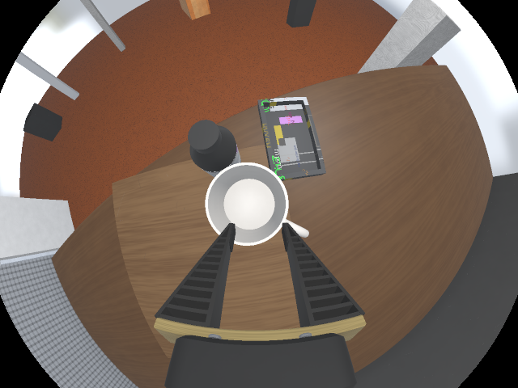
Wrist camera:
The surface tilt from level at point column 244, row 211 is 0°.
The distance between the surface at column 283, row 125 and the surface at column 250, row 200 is 130 mm.
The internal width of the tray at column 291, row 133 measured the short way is 67 mm.
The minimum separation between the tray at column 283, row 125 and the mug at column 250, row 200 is 6 mm.
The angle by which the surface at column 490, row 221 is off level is 90°.
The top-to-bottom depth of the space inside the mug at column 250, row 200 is 82 mm.
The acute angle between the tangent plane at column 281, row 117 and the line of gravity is 90°.
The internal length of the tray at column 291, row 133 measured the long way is 119 mm.
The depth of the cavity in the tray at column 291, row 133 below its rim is 13 mm.
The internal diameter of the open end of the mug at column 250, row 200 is 78 mm.
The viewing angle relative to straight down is 4°.
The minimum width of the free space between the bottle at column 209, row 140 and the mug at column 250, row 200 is 5 mm.
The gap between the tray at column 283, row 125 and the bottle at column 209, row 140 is 40 mm.
